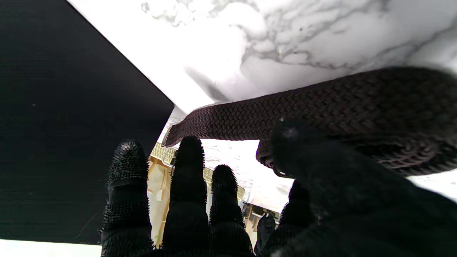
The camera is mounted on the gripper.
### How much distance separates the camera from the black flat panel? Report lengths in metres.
The depth is 0.128 m.

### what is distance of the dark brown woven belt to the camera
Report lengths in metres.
0.076 m from the camera.

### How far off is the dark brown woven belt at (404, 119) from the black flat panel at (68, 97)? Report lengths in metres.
Around 0.183 m.

